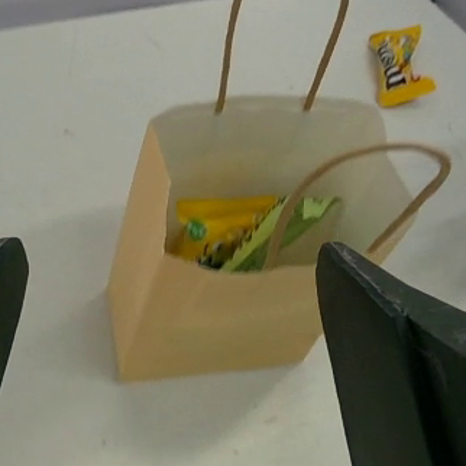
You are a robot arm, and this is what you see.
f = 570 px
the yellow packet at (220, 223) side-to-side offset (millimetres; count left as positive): -25
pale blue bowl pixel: not in the image
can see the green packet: yes
